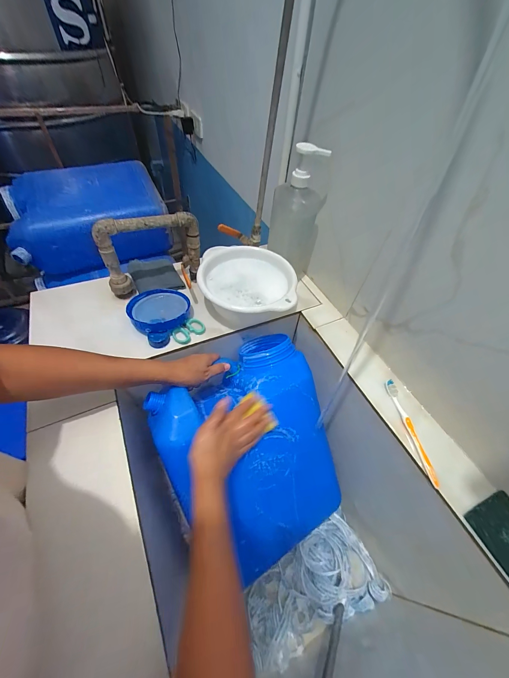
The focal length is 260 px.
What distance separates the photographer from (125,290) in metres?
0.567

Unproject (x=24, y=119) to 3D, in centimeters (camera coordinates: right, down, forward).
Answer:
(-100.1, -95.9, 114.6)

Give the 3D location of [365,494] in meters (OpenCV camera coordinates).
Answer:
(0.269, 0.376, 0.636)

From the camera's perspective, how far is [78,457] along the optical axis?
1.341 ft

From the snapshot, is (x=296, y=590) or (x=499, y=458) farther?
(x=296, y=590)

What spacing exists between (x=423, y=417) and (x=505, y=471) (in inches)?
4.71

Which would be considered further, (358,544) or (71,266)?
(71,266)

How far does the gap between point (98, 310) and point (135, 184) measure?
40.1cm

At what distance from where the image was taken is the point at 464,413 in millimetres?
423

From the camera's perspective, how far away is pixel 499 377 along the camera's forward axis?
1.190 feet

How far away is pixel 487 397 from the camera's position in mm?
385

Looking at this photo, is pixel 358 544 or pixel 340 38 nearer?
pixel 340 38

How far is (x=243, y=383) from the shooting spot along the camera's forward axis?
0.499 metres

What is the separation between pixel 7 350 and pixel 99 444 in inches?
7.74

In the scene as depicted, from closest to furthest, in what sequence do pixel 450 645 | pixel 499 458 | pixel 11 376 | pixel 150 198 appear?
pixel 11 376 → pixel 499 458 → pixel 450 645 → pixel 150 198

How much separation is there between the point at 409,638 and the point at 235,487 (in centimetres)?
48.7

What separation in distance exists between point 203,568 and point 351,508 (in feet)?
1.709

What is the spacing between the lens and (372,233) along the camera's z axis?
566 millimetres

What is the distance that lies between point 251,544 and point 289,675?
13.92 inches

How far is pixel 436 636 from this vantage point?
0.511 metres

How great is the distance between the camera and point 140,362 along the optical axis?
1.334 feet

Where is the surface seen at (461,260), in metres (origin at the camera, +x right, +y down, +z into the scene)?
(0.280, -0.105, 0.354)

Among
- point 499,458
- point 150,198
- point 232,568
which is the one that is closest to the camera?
point 232,568
